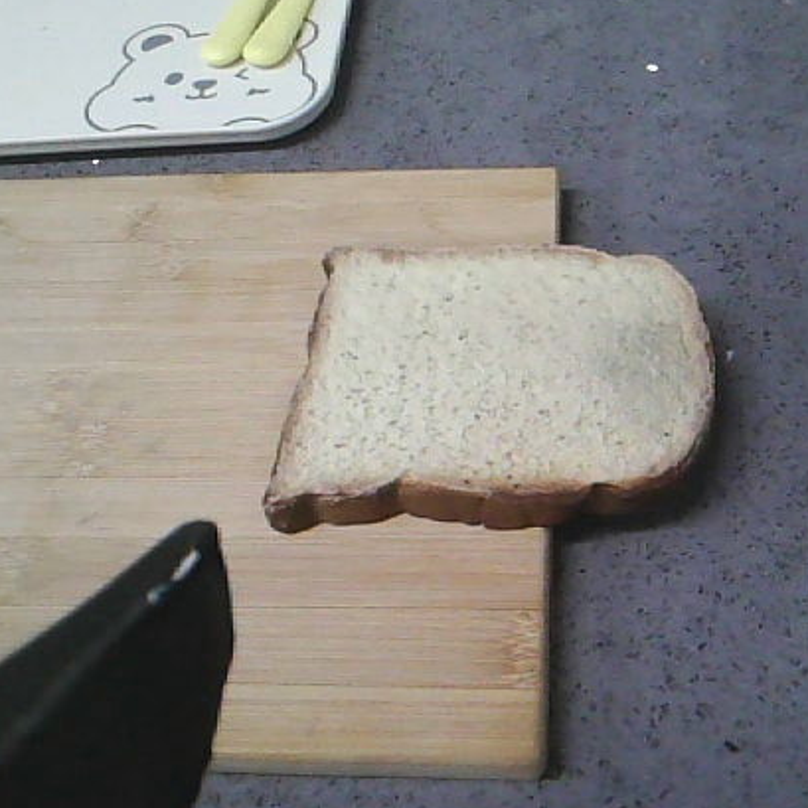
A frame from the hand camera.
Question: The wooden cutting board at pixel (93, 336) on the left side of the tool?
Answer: Yes

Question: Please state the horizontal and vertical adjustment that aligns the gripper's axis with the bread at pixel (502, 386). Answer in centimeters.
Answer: Left: 0.7 cm; down: 6.3 cm

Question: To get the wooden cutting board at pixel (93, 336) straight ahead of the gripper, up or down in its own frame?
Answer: Down

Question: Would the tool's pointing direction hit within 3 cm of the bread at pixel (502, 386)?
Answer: No

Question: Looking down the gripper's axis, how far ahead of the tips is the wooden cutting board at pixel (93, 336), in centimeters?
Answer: 24.5 cm

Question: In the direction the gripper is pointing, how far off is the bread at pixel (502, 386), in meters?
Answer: 0.193 m

